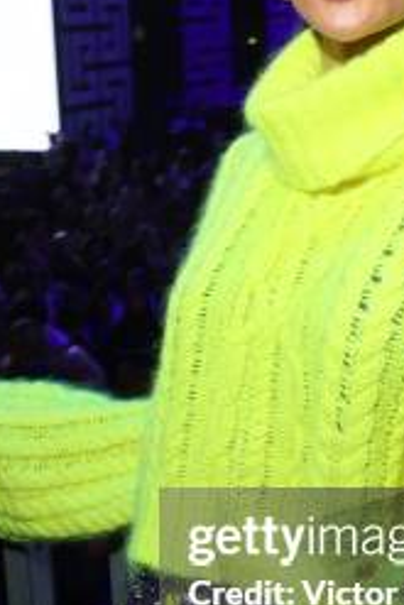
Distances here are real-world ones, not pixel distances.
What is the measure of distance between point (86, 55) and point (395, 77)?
1139 cm

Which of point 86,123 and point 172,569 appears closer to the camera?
point 172,569

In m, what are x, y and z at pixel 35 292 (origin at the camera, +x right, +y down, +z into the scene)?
(-0.75, -0.04, 5.78)

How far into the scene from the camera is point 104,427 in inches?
58.7

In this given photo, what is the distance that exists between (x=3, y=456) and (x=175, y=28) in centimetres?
1294

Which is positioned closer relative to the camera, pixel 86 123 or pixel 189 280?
pixel 189 280

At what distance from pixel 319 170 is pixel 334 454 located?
27 centimetres

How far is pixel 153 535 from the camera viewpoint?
1.32 meters

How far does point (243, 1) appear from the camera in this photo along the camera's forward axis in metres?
16.7

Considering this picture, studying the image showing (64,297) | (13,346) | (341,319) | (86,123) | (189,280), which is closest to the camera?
(341,319)

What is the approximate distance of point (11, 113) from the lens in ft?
39.3

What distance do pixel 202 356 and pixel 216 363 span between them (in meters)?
0.02

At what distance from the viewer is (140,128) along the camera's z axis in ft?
44.1

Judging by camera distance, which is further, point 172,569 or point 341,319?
point 172,569

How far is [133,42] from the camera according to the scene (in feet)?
43.6

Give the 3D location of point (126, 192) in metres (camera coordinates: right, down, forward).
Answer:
(-0.49, -0.72, 8.36)

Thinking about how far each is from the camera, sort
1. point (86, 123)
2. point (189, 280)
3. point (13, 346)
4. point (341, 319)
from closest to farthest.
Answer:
point (341, 319) < point (189, 280) < point (13, 346) < point (86, 123)

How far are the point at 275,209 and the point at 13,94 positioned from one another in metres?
10.9

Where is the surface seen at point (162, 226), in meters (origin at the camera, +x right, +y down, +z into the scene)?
(-0.24, -0.47, 7.92)

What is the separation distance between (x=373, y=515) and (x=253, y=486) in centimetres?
14

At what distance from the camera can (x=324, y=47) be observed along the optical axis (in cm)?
130

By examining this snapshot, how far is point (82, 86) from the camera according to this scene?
12.2m

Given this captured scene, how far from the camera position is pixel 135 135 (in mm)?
12332
